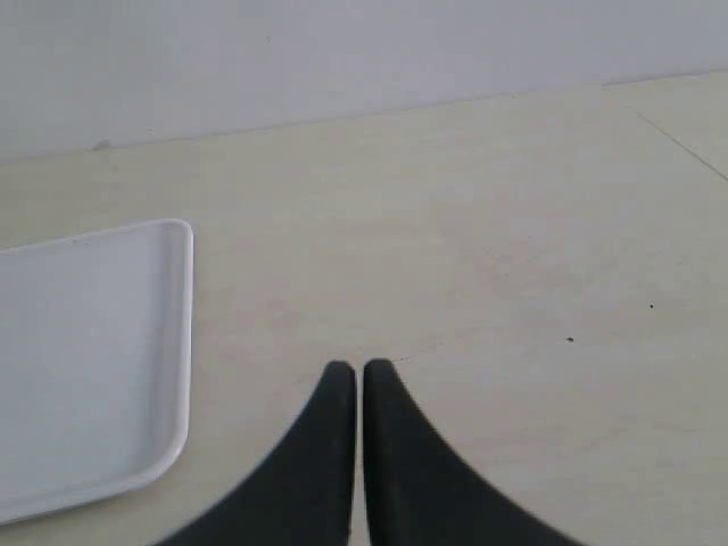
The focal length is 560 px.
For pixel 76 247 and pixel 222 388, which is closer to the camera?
pixel 222 388

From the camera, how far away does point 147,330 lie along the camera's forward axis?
383mm

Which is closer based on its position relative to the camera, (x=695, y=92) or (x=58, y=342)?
(x=58, y=342)

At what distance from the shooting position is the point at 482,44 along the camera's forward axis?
0.614 meters

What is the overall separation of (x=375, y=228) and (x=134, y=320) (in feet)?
0.637

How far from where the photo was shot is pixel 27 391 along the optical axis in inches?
13.64

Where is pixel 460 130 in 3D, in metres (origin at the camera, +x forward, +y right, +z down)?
(0.596, 0.103, -0.127)

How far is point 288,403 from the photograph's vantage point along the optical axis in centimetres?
32.0

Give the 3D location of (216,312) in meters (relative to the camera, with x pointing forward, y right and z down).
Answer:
(0.391, -0.102, 0.043)

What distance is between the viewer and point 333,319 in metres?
0.374

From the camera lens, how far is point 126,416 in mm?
323

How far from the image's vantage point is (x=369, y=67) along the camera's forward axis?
0.614m

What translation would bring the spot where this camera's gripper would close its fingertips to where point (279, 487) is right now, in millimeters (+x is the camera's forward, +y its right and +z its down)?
(-49, -10, -2)

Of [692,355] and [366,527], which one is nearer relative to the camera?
[366,527]

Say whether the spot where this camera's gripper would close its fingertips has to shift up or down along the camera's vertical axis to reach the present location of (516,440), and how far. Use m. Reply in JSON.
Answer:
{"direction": "down", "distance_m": 0.065}

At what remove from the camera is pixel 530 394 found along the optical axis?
1.015 feet

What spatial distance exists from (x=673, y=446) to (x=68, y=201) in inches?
21.01

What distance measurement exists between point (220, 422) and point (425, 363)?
0.122m

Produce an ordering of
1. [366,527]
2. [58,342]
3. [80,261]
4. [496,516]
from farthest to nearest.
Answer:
[80,261]
[58,342]
[366,527]
[496,516]

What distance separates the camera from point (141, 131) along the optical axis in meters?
0.628

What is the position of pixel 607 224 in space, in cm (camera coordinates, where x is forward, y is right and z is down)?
(43.2, 18.8, -2.0)

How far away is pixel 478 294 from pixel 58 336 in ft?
0.944

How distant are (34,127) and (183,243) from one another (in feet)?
0.936

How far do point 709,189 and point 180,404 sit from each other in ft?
1.414

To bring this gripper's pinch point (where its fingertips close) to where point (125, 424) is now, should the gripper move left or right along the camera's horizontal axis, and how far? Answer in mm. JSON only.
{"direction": "left", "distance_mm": 133}

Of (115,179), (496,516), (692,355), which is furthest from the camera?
(115,179)

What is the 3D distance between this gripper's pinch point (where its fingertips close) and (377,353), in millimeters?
228
